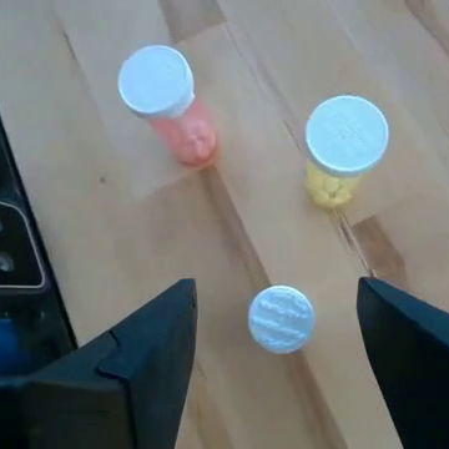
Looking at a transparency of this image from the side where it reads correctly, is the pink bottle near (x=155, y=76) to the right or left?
Left.
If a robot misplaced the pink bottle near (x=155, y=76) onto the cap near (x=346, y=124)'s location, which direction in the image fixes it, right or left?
Left.
